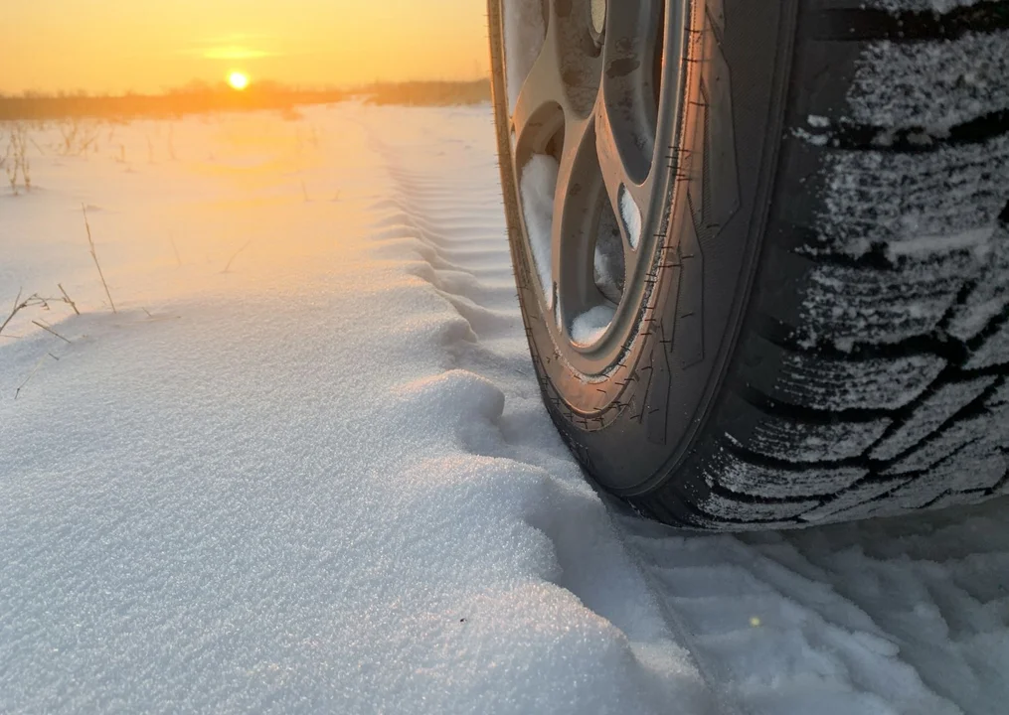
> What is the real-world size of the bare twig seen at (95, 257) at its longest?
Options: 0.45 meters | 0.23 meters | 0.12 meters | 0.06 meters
0.23 meters
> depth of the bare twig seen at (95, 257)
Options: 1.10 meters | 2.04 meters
2.04 meters
